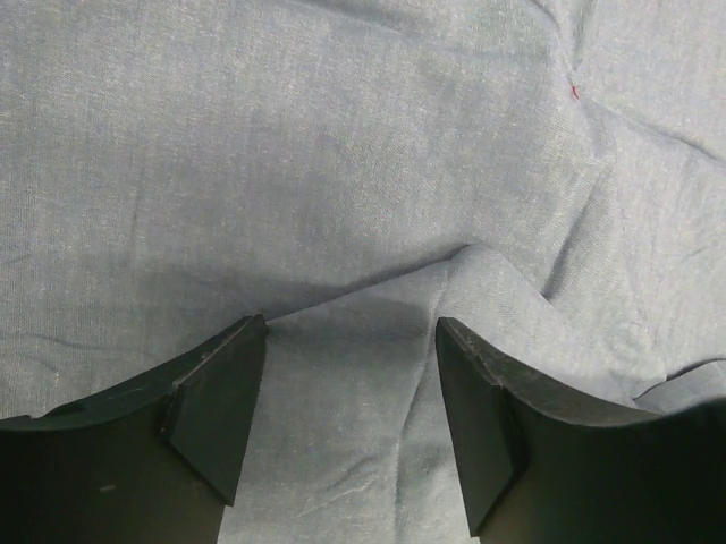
- How far back from the lens is the spot at (x=294, y=88)?
- 13.8 cm
- What's the straight distance from the spot at (x=294, y=88) over to the spot at (x=187, y=177)?
- 4.3 cm
- Which is the far one, the spot at (x=300, y=60) or the spot at (x=546, y=367)?
- The spot at (x=546, y=367)
- Is the spot at (x=300, y=102) or is the spot at (x=635, y=194) the farther one from the camera?
- The spot at (x=635, y=194)
- Which sits further from the lens, the spot at (x=421, y=272) or the spot at (x=187, y=177)?
- The spot at (x=421, y=272)
- Measure how far the spot at (x=300, y=102) and the spot at (x=300, y=60) are from each other.
- 1.2 cm
- Give the 3D distance separating the spot at (x=421, y=272) and the spot at (x=635, y=194).
- 11.4 cm
